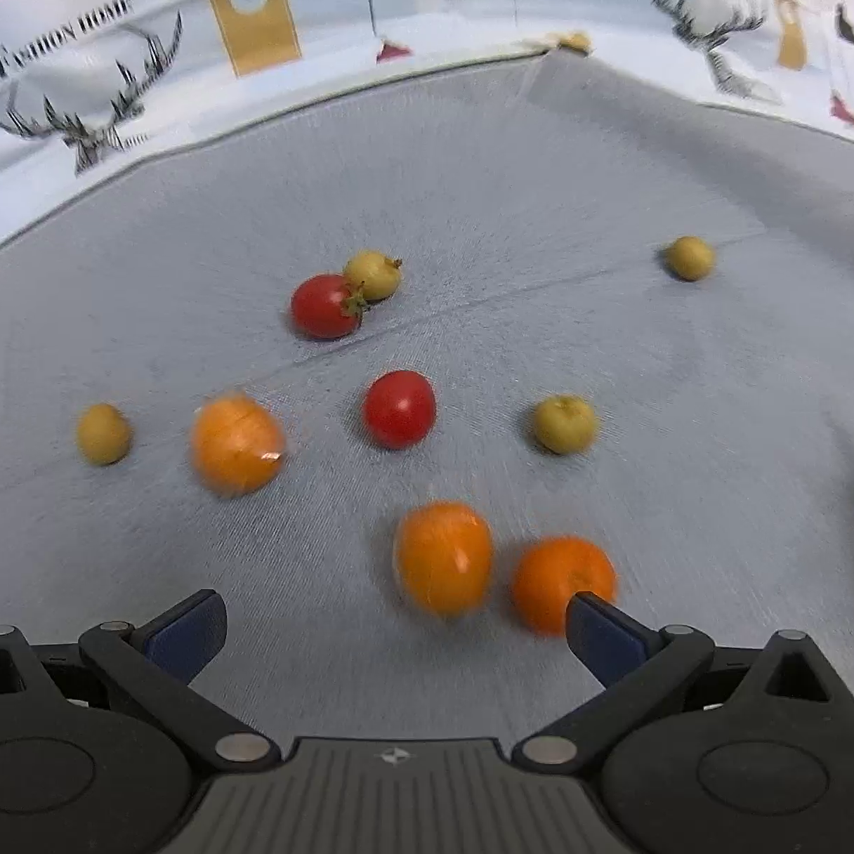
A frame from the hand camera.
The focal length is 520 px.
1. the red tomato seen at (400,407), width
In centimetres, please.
Approx. 2.8 cm.
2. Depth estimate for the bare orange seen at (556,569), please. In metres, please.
Approx. 0.174 m.
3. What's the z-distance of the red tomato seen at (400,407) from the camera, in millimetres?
Approx. 196 mm.
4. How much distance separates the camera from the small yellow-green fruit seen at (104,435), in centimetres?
Approx. 20.3 cm.
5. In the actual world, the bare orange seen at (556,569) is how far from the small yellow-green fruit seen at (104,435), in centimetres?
Approx. 19.3 cm.
